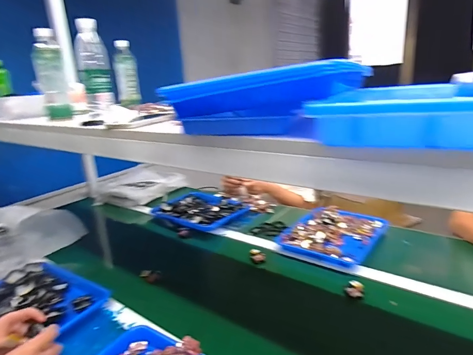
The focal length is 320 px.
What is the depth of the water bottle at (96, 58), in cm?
74.5
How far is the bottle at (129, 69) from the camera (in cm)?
103.1
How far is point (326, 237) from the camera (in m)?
0.968
